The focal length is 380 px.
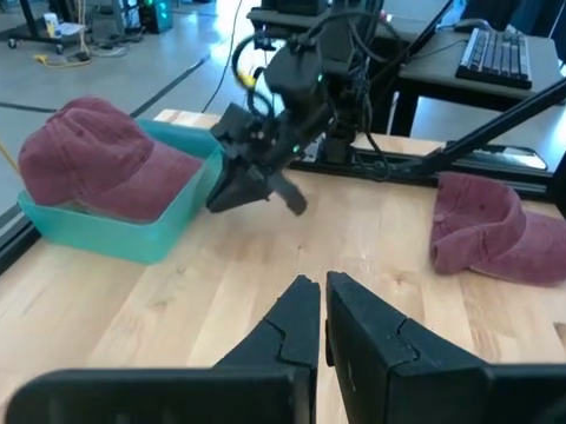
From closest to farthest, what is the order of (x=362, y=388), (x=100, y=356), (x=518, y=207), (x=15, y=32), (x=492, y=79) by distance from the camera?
(x=362, y=388)
(x=100, y=356)
(x=518, y=207)
(x=492, y=79)
(x=15, y=32)

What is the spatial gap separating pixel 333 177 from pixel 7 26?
5.617 metres

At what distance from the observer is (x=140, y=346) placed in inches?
14.65

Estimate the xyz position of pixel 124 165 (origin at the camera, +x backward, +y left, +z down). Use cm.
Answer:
(-46.7, 19.5, -5.7)

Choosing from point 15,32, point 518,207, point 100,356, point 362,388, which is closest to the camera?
point 362,388

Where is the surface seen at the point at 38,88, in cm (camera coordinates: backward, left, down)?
(-309.8, 199.7, -100.5)

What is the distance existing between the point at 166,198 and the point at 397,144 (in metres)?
0.448

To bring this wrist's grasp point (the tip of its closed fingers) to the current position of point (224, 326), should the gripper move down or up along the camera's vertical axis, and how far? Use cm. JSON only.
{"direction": "down", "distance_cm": 9.9}

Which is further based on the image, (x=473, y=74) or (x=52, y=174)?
(x=473, y=74)

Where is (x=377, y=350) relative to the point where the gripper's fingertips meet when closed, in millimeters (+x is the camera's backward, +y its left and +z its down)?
(44, -6, 3)

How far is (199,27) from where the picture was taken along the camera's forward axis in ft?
16.018

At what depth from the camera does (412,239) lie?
20.28 inches

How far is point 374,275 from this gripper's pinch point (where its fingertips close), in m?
0.369

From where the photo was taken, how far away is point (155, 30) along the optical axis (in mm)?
4532

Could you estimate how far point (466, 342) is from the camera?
1.277 ft

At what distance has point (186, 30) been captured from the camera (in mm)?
4770

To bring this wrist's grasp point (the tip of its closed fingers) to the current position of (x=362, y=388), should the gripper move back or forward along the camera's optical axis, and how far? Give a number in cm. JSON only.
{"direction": "back", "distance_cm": 3.5}

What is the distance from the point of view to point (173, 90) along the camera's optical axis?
3.189 meters

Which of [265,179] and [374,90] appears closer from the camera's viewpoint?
[265,179]

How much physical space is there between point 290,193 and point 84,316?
0.850ft

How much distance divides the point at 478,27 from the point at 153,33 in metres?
4.340

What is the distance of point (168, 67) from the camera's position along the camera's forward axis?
3618 millimetres

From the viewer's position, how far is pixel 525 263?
456 millimetres

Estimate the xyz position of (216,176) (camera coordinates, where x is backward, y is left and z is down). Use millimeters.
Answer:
(-588, 103, -55)

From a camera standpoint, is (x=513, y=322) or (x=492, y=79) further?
(x=492, y=79)

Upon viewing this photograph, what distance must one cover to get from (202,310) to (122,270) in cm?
11.9

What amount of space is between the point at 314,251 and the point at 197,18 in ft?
17.976
